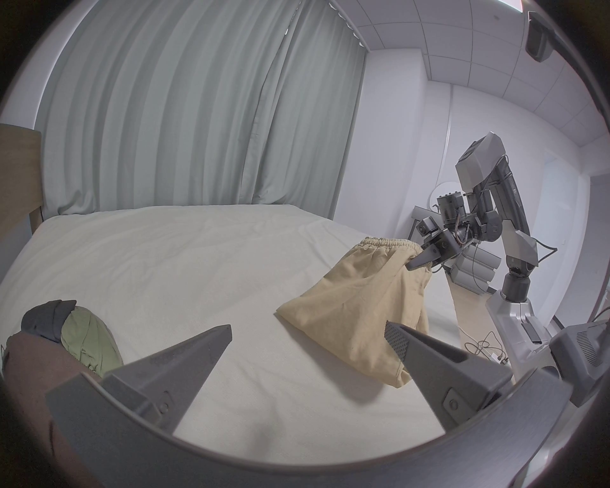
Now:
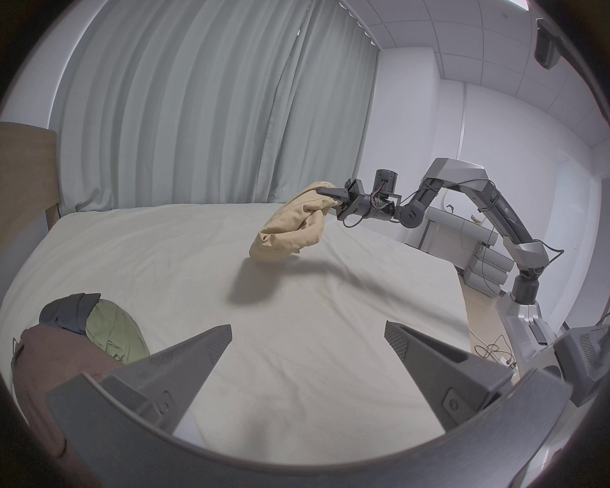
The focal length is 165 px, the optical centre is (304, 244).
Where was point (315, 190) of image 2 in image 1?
moved
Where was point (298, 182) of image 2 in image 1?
[284, 182]
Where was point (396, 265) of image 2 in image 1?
hidden
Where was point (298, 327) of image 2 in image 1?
[278, 334]
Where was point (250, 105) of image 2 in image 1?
[234, 104]
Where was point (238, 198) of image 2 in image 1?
[221, 199]
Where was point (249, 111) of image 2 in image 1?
[233, 110]
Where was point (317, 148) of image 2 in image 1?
[303, 148]
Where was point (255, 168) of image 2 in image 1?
[239, 169]
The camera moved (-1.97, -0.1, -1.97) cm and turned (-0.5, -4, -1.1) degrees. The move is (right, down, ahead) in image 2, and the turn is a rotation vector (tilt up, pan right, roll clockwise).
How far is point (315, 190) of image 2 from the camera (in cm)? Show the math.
In image 1: it moved, so can't triangulate
Estimated depth ≈ 35.0 cm
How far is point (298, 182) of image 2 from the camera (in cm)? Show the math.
In image 1: (284, 182)
Lens distortion: small
Without the rotation = (284, 182) rotated by (0.5, 4, 1.1) degrees = (297, 180)
Parallax in y = 180 - 182 = -2 px, too small to triangulate
Estimated depth ≈ 151.9 cm
